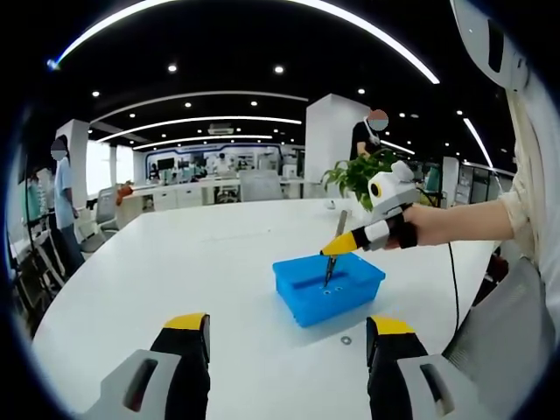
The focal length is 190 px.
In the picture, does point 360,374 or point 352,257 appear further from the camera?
point 352,257

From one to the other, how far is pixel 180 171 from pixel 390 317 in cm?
573.3

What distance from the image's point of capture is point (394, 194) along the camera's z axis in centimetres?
23.6

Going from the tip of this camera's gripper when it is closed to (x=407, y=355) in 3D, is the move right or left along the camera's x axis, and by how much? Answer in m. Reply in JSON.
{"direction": "right", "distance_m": 0.047}

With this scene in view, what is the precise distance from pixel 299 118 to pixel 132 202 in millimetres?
4462

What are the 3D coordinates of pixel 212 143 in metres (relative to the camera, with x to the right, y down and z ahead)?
(-2.270, -2.456, 4.641)

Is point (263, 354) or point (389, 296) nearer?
point (263, 354)

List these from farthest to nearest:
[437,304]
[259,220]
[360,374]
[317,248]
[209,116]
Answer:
[209,116], [259,220], [317,248], [437,304], [360,374]

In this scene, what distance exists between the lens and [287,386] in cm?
14.9

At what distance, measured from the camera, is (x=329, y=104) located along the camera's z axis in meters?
2.68

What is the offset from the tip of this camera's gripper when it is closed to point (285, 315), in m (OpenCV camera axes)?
(-0.010, 0.080, 0.152)

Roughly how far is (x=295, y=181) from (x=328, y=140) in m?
0.93

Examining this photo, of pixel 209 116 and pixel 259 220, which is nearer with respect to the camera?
pixel 259 220

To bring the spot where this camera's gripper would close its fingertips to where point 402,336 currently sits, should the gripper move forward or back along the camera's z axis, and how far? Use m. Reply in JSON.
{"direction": "back", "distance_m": 0.045}

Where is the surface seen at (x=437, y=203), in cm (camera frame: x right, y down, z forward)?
(152.6, -24.7, 146.0)

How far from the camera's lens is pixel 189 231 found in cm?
61.4

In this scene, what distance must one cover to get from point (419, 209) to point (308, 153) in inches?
141.07

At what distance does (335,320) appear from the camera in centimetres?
25.4

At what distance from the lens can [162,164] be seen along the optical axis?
13.296 feet

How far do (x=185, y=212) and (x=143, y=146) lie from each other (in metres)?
6.00

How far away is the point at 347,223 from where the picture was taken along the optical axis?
74.5 cm

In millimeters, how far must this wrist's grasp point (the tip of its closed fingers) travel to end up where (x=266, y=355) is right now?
133

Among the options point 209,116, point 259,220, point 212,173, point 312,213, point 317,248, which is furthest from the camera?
point 212,173

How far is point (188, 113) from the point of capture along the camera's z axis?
3.48 meters

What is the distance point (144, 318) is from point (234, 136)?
5.37 meters

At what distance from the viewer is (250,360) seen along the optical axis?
183 millimetres

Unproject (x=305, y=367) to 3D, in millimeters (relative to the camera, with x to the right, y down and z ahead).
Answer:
(19, 169, 175)
